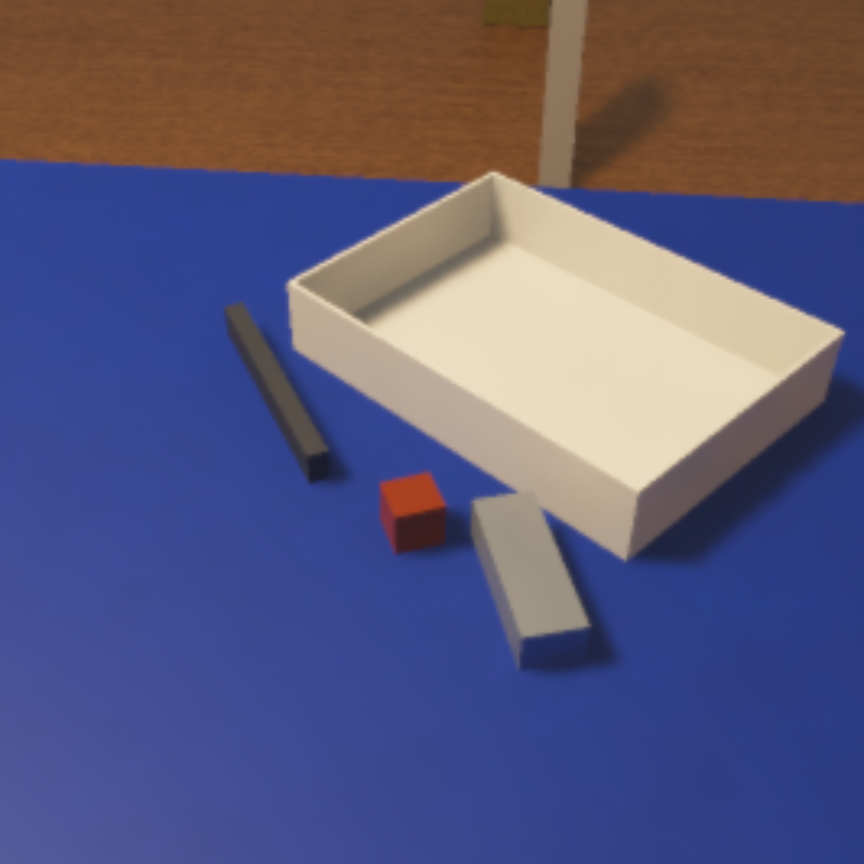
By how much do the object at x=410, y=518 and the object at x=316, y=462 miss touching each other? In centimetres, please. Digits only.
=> 3.7
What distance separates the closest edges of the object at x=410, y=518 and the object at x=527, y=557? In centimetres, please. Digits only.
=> 1.2
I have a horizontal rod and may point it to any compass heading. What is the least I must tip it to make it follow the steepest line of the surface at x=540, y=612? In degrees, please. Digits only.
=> 0
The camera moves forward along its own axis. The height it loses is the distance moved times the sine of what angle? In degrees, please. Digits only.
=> 40
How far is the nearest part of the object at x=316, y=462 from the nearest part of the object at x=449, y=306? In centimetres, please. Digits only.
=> 1.7
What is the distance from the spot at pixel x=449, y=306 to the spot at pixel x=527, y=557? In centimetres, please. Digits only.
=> 20.5
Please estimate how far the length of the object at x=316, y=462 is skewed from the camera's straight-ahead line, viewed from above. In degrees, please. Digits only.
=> 24
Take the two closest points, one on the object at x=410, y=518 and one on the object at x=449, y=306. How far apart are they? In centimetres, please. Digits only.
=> 3.6
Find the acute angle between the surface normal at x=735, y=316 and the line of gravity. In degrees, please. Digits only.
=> 90
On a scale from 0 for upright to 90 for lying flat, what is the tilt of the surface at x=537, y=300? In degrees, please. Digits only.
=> 90
